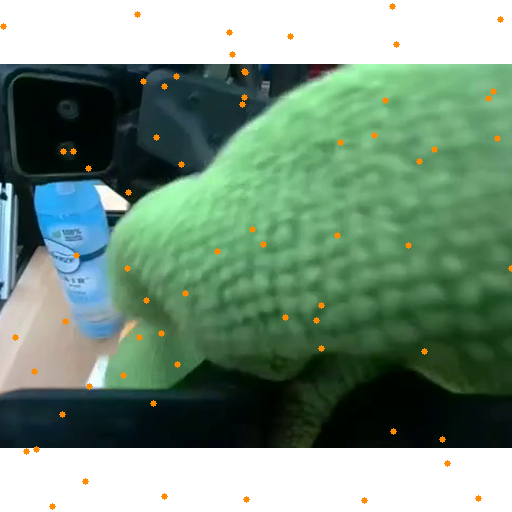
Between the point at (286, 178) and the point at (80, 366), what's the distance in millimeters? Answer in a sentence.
It comes to 398 mm.
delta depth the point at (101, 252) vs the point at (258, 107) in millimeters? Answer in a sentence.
Depth difference is 207 mm.
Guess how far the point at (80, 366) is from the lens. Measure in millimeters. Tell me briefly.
Around 377 mm.
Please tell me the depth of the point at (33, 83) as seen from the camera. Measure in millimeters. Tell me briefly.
130 mm or so.
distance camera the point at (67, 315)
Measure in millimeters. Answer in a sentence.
It's roughly 427 mm from the lens.
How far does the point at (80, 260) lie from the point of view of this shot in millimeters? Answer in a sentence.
I'd estimate 327 mm.
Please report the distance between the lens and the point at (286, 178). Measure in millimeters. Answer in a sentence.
It's about 59 mm away.
